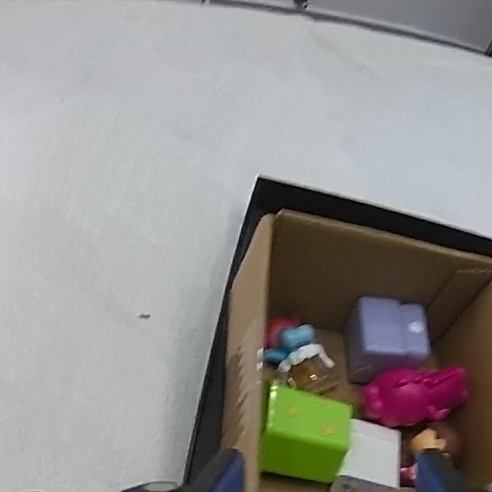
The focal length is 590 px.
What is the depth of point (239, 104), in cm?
56.7
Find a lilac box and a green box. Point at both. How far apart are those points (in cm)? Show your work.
Lilac box: at (387, 328), depth ~ 37.6 cm
Green box: at (304, 432), depth ~ 31.7 cm
Offset across the image ~ 7.5 cm
Depth offset = 37.6 - 31.7 = 5.9 cm
Straight-line distance = sqrt(offset across the image**2 + depth offset**2) = sqrt(7.5**2 + 5.9**2) = 9.5 cm
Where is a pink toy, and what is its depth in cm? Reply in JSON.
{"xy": [415, 395], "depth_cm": 35.9}
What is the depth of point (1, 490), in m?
0.294
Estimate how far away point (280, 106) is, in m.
0.582
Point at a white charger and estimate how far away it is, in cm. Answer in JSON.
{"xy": [371, 462], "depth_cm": 33.9}
